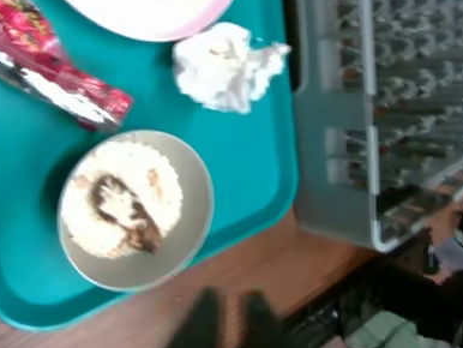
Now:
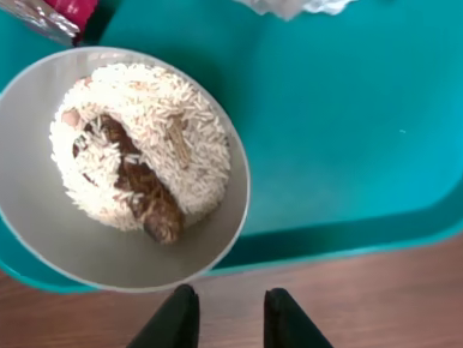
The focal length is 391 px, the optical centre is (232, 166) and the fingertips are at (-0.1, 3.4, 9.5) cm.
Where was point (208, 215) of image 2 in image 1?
[172, 230]
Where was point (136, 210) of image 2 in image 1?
[142, 230]
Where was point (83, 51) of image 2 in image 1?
[123, 133]
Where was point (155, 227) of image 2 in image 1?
[151, 241]
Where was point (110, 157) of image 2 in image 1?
[126, 199]
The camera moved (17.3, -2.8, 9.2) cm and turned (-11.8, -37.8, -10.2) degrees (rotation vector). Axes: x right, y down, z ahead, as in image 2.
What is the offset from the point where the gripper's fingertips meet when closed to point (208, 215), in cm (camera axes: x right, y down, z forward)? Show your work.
Match in image 1: (172, 230)
Lens distortion: small
Without the rotation = (172, 230) rotated by (11.8, 37.8, 10.2) degrees = (443, 162)
Disparity in x = 443 - 208 = 235 px
Pixels from centre = 443 - 232 = 211 px
Depth = (focal length * move right - pixels from centre * move ahead) / disparity = (391 * 17.3 - 211 * 9.2) / 235 = (6764.3 - 1941.2) / 235 = 4823.1 / 235 = 20.5 cm
Right of the camera = (x - centre x) * depth / focal length = (208 - 232) * 20.5 / 391 = -1.3 cm
Down from the camera = (y - centre y) * depth / focal length = (215 - 166) * 20.5 / 391 = 2.6 cm
Offset = (right, down, depth) - fingertips = (-1.3, 2.6, 20.5) - (-0.1, 3.4, 9.5) = (-1.2, -0.8, 11.0) cm
Is that point where the fingertips would close? no
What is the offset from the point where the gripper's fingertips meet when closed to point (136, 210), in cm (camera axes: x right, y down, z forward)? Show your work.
Match in image 1: (142, 230)
Lens distortion: small
Without the rotation = (142, 230) rotated by (11.8, 37.8, 10.2) degrees = (409, 155)
Disparity in x = 409 - 136 = 273 px
Pixels from centre = 409 - 232 = 177 px
Depth = (focal length * move right - pixels from centre * move ahead) / disparity = (391 * 17.3 - 177 * 9.2) / 273 = (6764.3 - 1628.4) / 273 = 5135.9 / 273 = 18.8 cm
Right of the camera = (x - centre x) * depth / focal length = (136 - 232) * 18.8 / 391 = -4.6 cm
Down from the camera = (y - centre y) * depth / focal length = (210 - 166) * 18.8 / 391 = 2.1 cm
Offset = (right, down, depth) - fingertips = (-4.6, 2.1, 18.8) - (-0.1, 3.4, 9.5) = (-4.5, -1.3, 9.3) cm
Is that point where the fingertips would close? no
